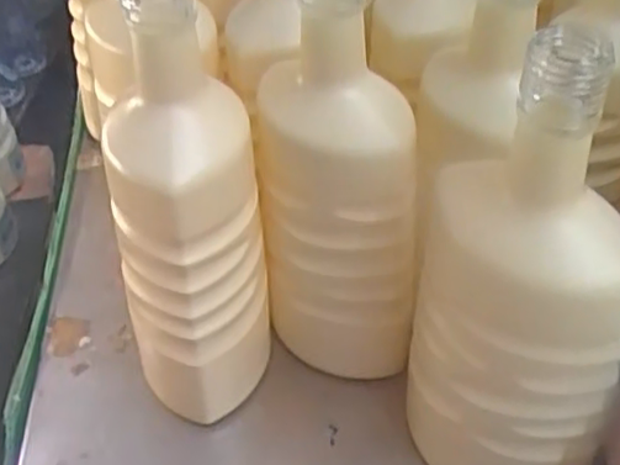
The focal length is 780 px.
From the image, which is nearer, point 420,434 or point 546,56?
point 546,56

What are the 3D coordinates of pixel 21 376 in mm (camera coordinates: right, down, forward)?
(-164, 82, 466)

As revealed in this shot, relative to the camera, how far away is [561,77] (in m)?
0.264

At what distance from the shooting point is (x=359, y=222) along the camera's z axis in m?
0.385

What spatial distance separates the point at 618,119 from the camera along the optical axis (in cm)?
41.8

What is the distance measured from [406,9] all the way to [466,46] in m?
0.089

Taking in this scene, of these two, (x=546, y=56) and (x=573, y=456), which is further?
(x=573, y=456)

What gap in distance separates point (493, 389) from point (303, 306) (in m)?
0.131

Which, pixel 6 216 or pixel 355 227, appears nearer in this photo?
pixel 355 227

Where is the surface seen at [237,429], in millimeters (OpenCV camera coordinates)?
(-40, 110, 448)

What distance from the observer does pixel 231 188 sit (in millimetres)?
365

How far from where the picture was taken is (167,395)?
0.446 meters

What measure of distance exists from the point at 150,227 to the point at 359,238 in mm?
103

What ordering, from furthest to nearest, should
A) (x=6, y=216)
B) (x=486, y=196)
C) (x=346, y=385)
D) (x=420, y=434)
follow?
(x=6, y=216) > (x=346, y=385) > (x=420, y=434) > (x=486, y=196)

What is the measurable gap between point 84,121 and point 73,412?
9.62 inches

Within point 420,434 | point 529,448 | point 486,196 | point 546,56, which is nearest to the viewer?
point 546,56

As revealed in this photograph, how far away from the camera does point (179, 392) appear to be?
1.444 ft

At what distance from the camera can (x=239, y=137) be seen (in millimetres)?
372

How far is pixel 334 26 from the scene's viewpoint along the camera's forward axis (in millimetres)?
338

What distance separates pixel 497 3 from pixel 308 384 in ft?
0.800

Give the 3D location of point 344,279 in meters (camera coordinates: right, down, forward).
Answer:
(0.019, 0.025, 0.415)

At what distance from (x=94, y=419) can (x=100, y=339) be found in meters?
0.055

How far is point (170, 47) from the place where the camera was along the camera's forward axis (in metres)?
0.356
